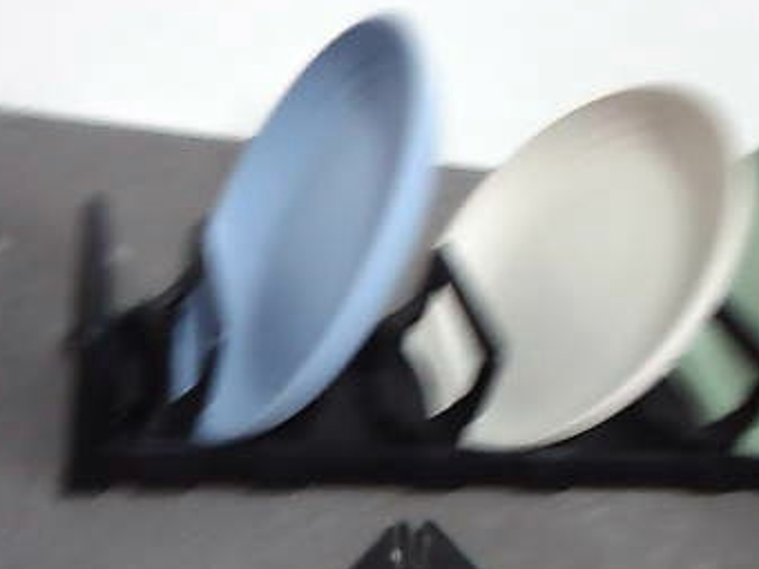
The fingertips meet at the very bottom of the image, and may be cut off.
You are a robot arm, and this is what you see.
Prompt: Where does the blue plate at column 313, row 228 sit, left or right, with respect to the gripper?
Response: Left.

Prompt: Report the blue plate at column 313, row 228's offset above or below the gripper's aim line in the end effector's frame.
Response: 4.0cm down.

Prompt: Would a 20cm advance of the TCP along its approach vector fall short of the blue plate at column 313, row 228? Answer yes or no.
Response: Yes.

